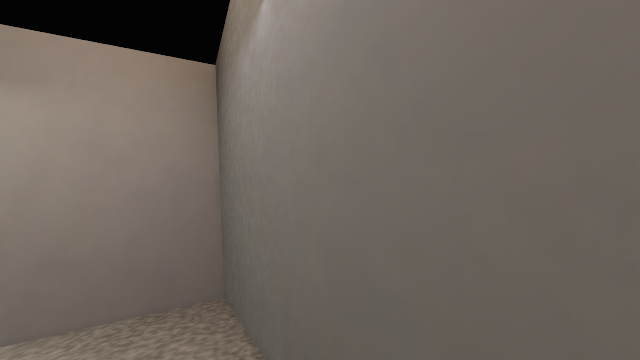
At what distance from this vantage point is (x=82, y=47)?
210.1 centimetres

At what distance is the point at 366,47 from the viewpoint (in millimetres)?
543

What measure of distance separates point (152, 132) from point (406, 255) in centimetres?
247.2

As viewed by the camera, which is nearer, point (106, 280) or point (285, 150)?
point (285, 150)

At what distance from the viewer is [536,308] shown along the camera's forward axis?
0.953 ft

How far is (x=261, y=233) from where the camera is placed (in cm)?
124.4

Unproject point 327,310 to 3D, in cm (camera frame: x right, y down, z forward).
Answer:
(2.0, 35.6, 70.0)

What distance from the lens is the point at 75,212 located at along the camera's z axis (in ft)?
6.288

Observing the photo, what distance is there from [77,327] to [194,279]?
2.539 ft

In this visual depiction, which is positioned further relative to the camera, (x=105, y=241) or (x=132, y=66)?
(x=132, y=66)

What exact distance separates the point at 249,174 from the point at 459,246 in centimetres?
122.8

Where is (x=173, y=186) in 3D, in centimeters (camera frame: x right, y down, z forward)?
(-128.6, 5.7, 225.1)

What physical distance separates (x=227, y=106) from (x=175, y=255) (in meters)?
1.326

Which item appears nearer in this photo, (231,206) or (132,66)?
(231,206)

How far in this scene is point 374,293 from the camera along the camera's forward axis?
1.742 feet

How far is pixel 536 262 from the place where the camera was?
290mm

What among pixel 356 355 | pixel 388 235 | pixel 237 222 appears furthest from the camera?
pixel 237 222

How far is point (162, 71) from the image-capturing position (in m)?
2.360

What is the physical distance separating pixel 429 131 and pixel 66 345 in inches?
93.00

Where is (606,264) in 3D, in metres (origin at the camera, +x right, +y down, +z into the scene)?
(0.271, 0.080, 0.242)

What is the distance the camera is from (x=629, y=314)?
0.230m

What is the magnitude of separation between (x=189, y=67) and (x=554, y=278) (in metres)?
2.929

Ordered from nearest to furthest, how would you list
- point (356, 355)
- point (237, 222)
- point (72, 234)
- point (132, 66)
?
1. point (356, 355)
2. point (237, 222)
3. point (72, 234)
4. point (132, 66)
